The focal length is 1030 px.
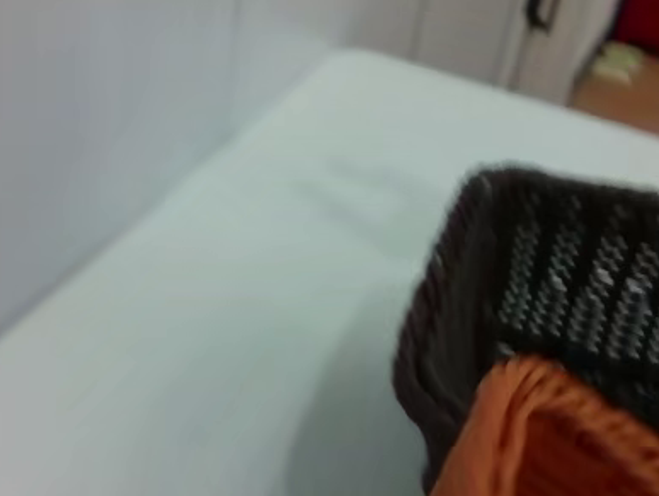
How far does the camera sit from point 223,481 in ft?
1.47

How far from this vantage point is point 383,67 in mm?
841

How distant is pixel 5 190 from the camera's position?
45.2 cm

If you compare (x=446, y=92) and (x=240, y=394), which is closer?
(x=240, y=394)

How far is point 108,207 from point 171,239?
0.06m

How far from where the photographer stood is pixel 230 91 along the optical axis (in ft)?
2.13

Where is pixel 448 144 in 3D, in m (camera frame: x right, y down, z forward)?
(0.084, -0.073, 0.750)

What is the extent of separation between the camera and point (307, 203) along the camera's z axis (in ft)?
2.15

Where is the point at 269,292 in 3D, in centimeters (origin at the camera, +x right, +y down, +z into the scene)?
(-3.3, 2.4, 57.0)

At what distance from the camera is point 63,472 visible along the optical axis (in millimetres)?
438

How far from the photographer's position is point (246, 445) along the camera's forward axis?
0.47 meters

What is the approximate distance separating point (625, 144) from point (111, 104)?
427 millimetres

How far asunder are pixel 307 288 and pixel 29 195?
171 mm

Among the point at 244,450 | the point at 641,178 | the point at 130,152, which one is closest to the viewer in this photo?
the point at 244,450

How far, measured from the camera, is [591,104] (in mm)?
2145

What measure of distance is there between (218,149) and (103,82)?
0.582 feet

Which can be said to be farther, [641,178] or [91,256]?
[641,178]

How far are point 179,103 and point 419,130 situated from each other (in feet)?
0.74

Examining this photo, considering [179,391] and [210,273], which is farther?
[210,273]

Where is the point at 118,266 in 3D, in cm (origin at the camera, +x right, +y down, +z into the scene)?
(-11.6, 1.0, 56.5)

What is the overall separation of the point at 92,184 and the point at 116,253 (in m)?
0.06

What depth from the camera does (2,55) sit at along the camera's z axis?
1.367ft

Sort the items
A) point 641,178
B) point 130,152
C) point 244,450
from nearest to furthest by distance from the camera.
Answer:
1. point 244,450
2. point 130,152
3. point 641,178
